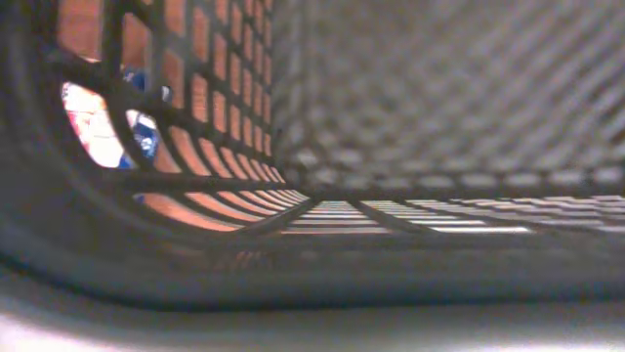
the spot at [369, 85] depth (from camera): 0.29 m
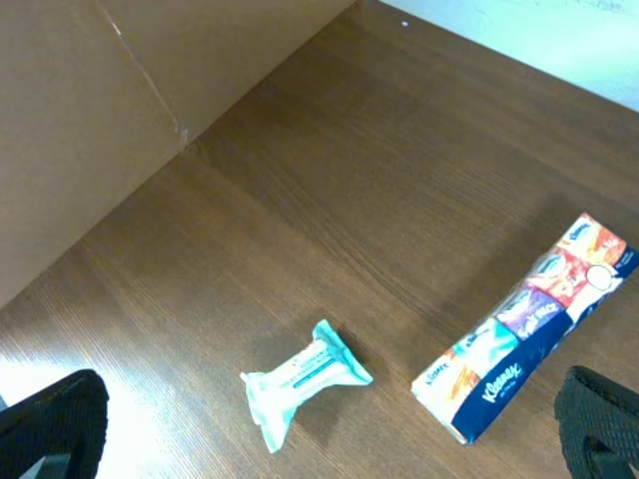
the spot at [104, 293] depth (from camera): 0.58 m
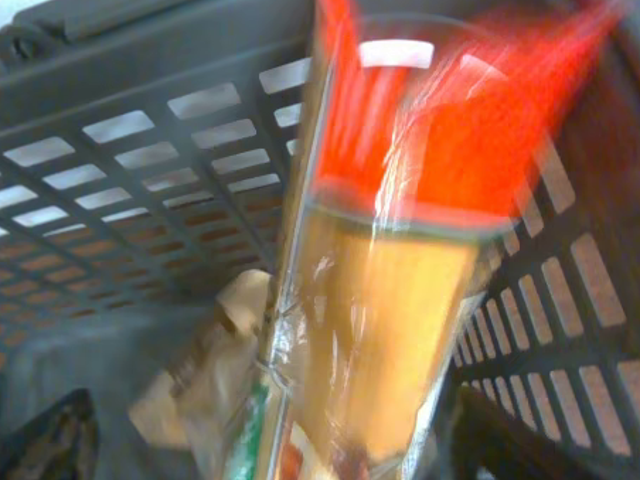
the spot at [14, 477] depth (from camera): 0.06 m
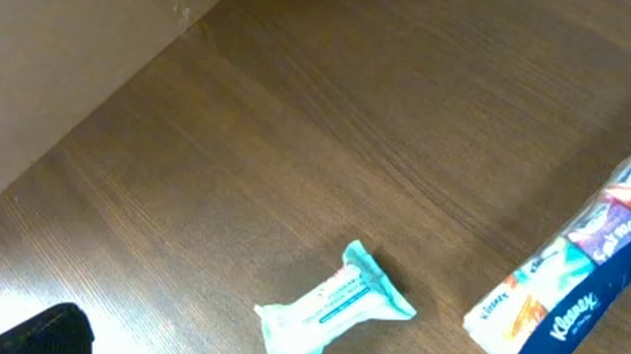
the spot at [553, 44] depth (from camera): 0.54 m
